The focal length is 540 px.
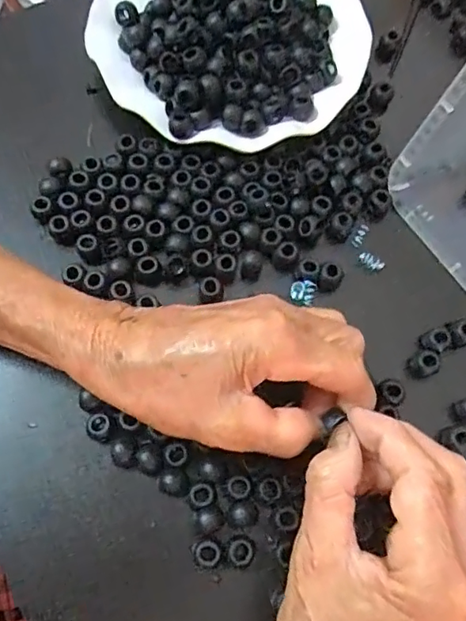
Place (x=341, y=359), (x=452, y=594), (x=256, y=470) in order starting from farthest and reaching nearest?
(x=256, y=470) > (x=341, y=359) > (x=452, y=594)

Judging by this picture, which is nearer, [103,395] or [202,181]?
[103,395]

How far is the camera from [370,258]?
332mm

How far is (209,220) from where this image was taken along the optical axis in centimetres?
32.5

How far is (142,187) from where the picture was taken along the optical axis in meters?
0.33

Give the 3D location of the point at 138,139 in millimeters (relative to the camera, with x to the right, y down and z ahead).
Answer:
(-60, -108, 340)

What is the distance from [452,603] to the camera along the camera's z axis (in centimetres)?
18.2

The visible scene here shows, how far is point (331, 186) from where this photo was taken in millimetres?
340

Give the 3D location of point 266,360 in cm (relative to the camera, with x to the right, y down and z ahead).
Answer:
(1.3, 2.0, 21.6)

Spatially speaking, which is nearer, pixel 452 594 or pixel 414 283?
pixel 452 594

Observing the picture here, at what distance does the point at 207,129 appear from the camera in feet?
1.09

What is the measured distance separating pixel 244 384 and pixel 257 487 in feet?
0.26

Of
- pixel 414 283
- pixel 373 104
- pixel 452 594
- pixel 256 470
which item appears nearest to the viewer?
pixel 452 594

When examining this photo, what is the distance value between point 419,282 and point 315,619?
0.20m

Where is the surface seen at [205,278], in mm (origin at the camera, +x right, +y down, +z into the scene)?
(-16, -19, 315)

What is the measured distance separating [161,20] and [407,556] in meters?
0.34

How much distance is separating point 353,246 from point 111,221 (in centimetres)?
14.9

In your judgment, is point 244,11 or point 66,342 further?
point 244,11

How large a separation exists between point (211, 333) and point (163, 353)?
22 mm

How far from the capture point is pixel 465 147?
334 millimetres

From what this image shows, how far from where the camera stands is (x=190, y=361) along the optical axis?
0.714 feet

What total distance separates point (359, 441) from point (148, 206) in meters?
0.19

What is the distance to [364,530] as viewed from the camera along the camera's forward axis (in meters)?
0.24
